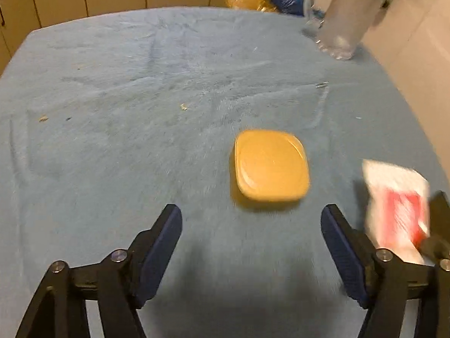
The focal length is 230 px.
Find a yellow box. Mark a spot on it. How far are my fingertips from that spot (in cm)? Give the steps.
Where the fingertips would meet: pixel (252, 207), depth ≈ 13.1 cm
Yellow box: pixel (271, 165), depth ≈ 19.4 cm
Ahead = object depth - fingertip depth = 19.4 - 13.1 = 6.3 cm
Right of the fingertips ≈ 1.5 cm
Down from the fingertips ≈ -1.9 cm
Straight-line distance = sqrt(ahead^2 + right^2 + down^2) = sqrt(6.3^2 + 1.5^2 + (-1.9)^2) = 6.7 cm
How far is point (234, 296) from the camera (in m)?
0.156
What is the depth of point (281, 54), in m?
0.339
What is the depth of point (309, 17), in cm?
35.6
